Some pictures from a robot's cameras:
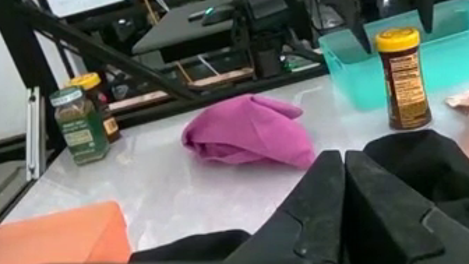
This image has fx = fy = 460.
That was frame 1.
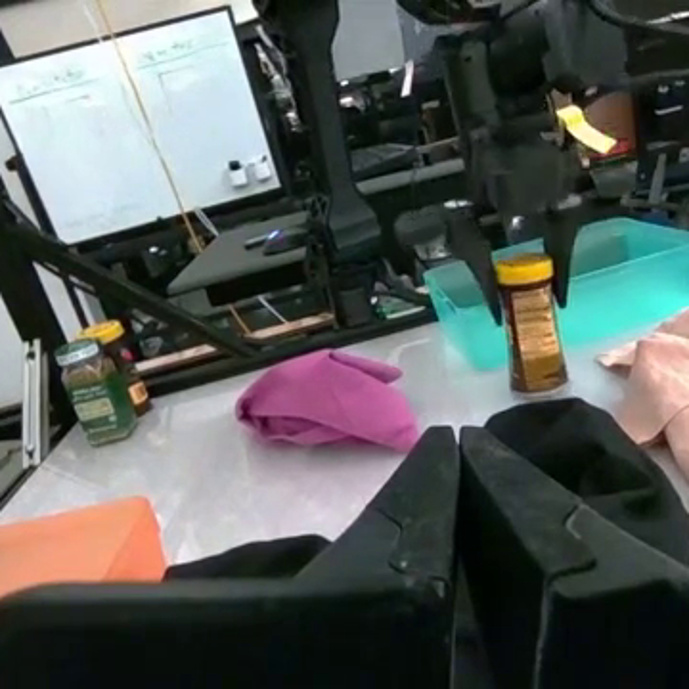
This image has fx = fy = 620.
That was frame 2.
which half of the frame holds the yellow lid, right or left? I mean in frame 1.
Right.
